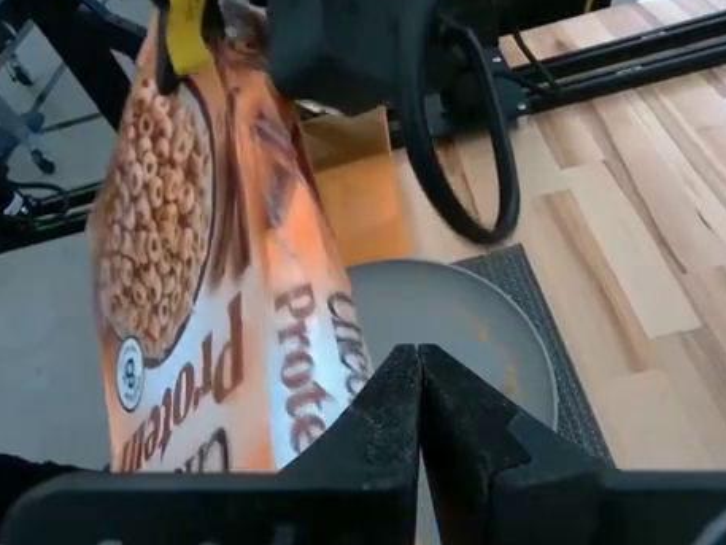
I'd like to know which is nearer the camera: pixel x=652, y=262 or pixel x=493, y=409. -> pixel x=493, y=409
What's the camera depth reading for the grey plate at x=480, y=329? (in inches) -> 16.9
How far is it from the grey plate at x=480, y=329 over to pixel x=652, y=262? (in inches) -> 6.2
the depth at pixel x=375, y=43? (in inches) -> 6.9
Is pixel x=645, y=407 or pixel x=261, y=134 the nearer one? -> pixel x=261, y=134
distance from camera to pixel x=21, y=299? (in inches) -> 77.0
the depth at pixel x=474, y=413? (in inches) -> 2.8
